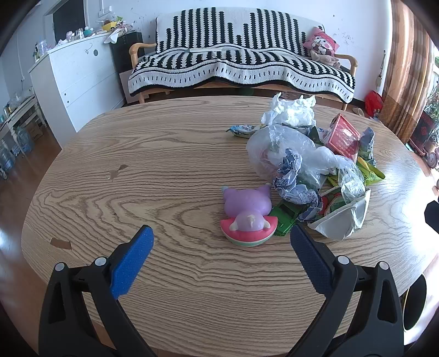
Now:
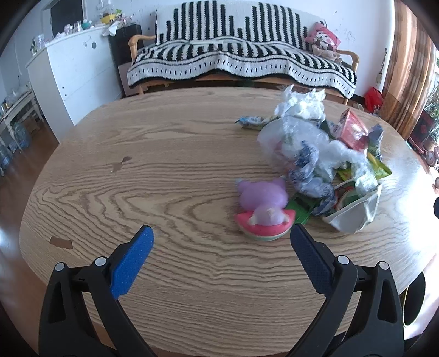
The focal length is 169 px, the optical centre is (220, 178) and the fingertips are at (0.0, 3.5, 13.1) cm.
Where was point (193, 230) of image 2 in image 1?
[181, 234]
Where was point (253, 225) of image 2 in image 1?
[234, 230]
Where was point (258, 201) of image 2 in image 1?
[240, 208]
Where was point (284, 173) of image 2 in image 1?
[269, 180]
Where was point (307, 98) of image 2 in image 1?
[295, 105]
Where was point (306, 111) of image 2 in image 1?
[294, 118]
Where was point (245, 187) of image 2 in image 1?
[230, 194]
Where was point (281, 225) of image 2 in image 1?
[261, 231]
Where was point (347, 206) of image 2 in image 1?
[333, 212]
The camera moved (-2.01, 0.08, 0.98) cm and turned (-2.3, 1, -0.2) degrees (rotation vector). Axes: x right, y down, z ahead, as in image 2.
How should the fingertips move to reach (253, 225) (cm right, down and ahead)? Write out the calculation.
Same point in image 1: (234, 230)
Lens distortion: too large to triangulate
Depth ≈ 15.5 cm
Right of the camera ≈ 3.2 cm
Down from the camera ≈ 4.5 cm
From the fingertips = (right, down, depth) − fingertips = (3.2, 4.5, 15.5) − (0.0, 3.5, 13.1) = (3.2, 1.0, 2.4) cm
Between the fingers? no
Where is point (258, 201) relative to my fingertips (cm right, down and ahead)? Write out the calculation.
Same point in image 1: (240, 208)
Lens distortion: small
Corrected for the turn = (240, 208) rotated by (2.3, -1, 0.2) degrees = (237, 201)
Shift in x = 237 − 258 = -21 px
Pixels from centre = 237 − 220 = 17 px
Depth = (focal length × move right − pixels from centre × move ahead) / shift = (169 × (-2.01) − 17 × 0.98) / (-21) = (-339.69 − 16.66) / (-21) = -356.35 / (-21) = 17.0 cm
Right of the camera = (x − centre x) × depth / focal length = (258 − 220) × 17.0 / 169 = 3.8 cm
Down from the camera = (y − centre y) × depth / focal length = (201 − 178) × 17.0 / 169 = 2.3 cm
From the fingertips = (right, down, depth) − fingertips = (3.8, 2.3, 17.0) − (0.0, 3.5, 13.1) = (3.8, -1.2, 3.9) cm
Between the fingers? no
